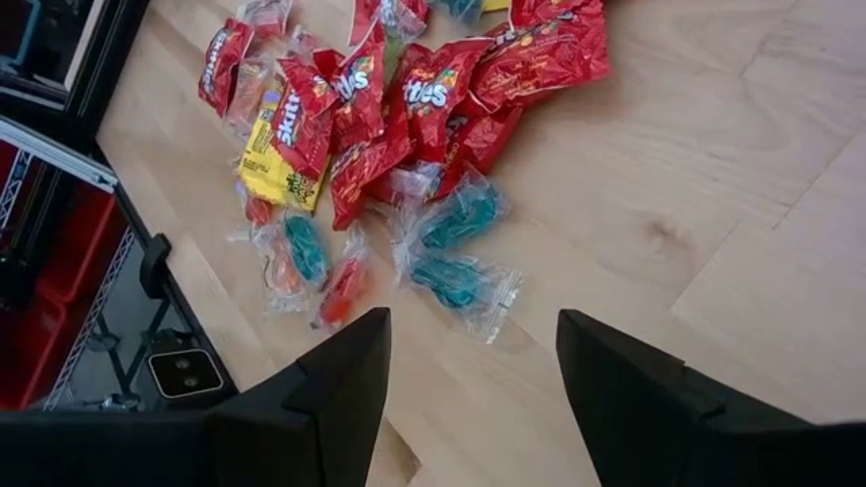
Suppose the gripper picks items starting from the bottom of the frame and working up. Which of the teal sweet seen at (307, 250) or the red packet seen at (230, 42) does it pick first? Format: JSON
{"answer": "the teal sweet"}
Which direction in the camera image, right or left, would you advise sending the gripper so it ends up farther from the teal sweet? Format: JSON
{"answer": "right"}
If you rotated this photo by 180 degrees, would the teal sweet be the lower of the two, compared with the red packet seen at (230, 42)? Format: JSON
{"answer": "no"}
